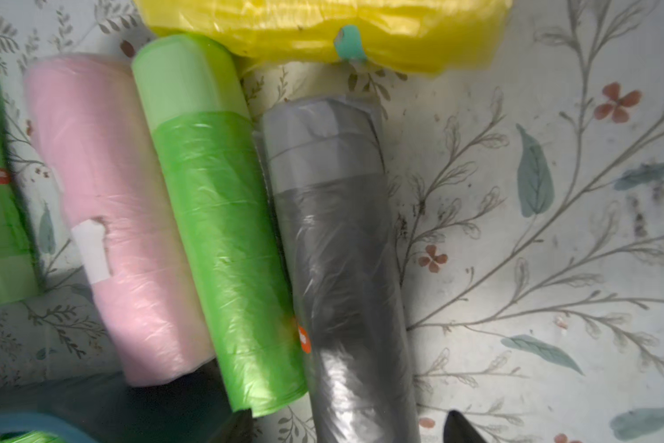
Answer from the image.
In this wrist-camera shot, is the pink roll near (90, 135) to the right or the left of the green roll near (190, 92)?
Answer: left
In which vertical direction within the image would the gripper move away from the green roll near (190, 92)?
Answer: down
